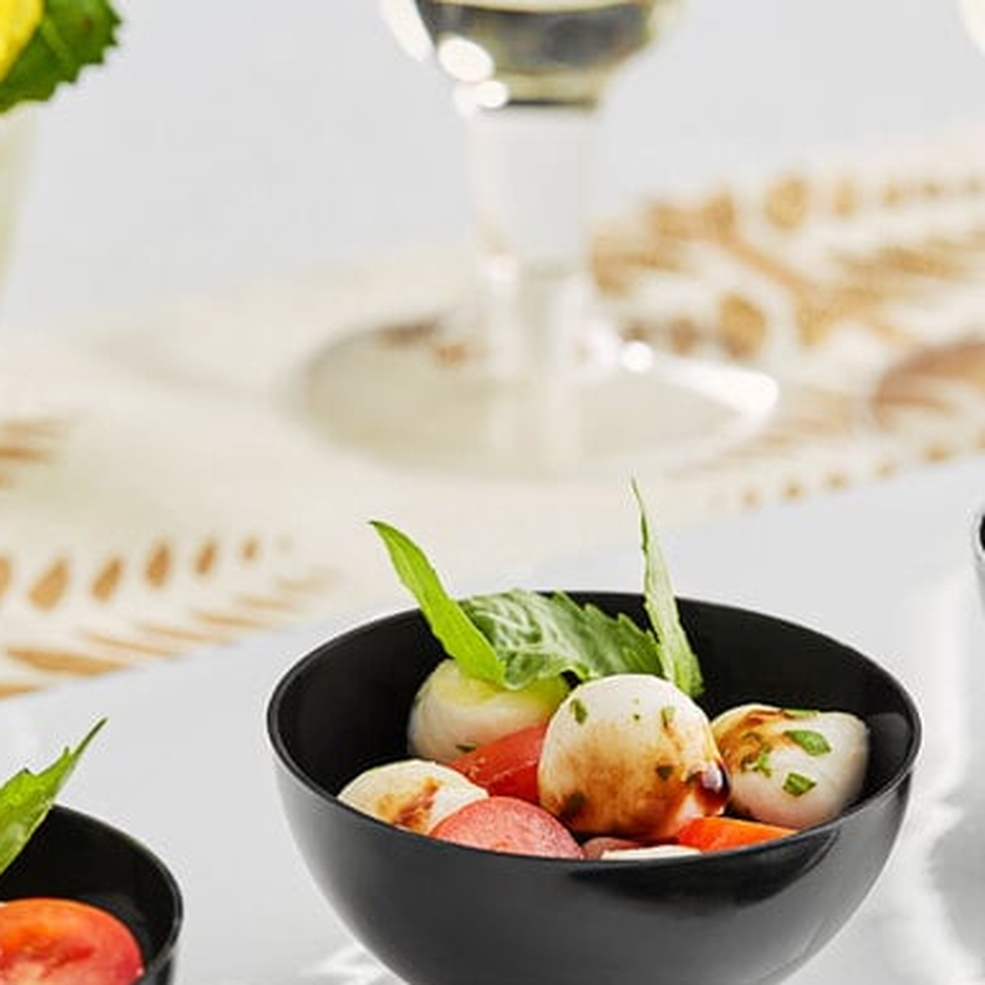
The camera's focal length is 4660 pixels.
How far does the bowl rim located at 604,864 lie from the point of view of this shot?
Roughly 0.482 m.
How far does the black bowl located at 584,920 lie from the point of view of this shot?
Roughly 0.486 m.
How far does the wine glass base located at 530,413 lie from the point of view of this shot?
Roughly 0.779 m.
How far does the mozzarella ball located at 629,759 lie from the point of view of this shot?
Roughly 0.499 m.
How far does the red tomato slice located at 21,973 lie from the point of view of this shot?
Roughly 0.458 m.
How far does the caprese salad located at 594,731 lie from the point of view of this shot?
Roughly 0.500 m.
